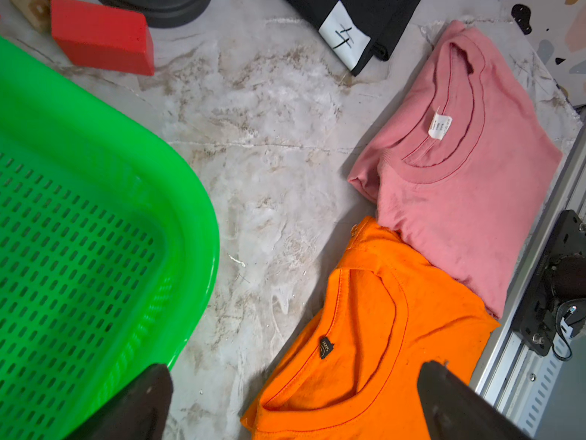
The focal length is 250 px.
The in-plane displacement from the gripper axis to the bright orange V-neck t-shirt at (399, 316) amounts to 106 mm to the right and 102 mm down.
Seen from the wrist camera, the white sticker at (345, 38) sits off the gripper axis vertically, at 138 mm up.
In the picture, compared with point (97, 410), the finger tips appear higher.
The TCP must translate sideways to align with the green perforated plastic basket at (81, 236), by 166 mm to the left.
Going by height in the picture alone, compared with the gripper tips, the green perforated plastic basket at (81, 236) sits higher.
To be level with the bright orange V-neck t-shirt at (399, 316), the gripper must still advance 131 mm.
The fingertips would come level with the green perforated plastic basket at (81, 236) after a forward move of 108 mm.
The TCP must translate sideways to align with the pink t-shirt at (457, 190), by 184 mm to the right.
